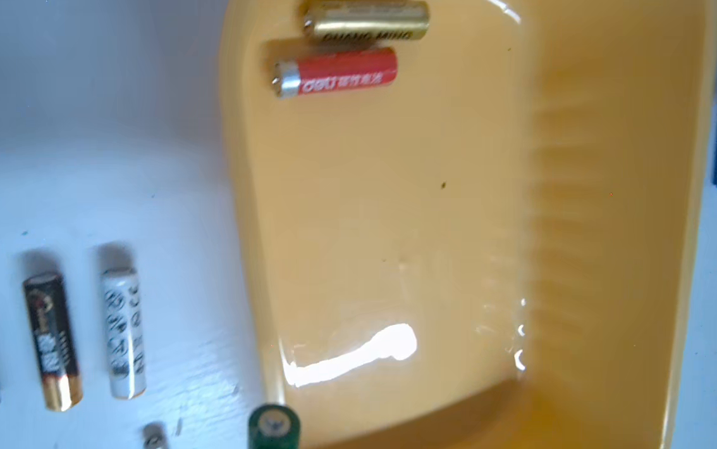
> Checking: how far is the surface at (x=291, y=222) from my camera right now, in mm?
Approximately 178 mm.
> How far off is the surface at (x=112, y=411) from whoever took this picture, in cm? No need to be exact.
Approximately 16 cm.
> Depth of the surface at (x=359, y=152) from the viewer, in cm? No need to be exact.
Approximately 19 cm.
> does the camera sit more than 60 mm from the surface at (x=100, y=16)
Yep.
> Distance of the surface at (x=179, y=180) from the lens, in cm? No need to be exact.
Approximately 16 cm.
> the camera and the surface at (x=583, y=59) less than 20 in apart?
Yep.
